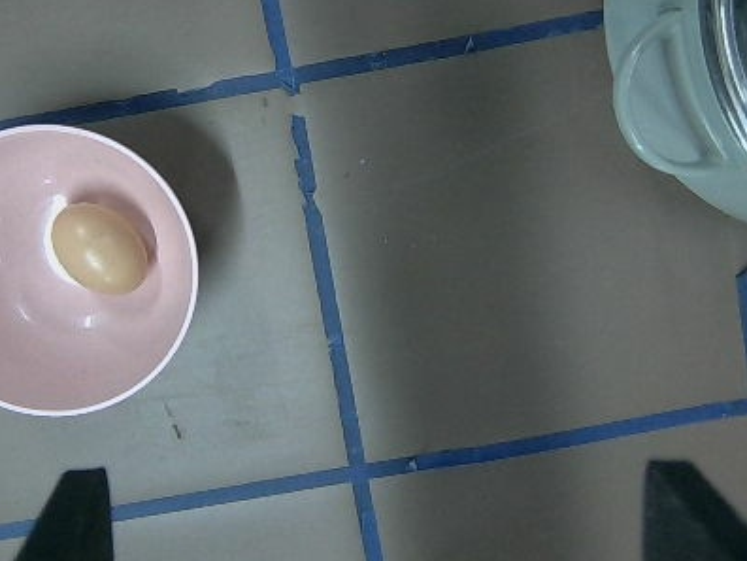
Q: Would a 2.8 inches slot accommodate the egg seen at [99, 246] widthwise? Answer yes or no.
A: yes
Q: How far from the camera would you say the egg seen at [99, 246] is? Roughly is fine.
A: Roughly 18 inches from the viewpoint.
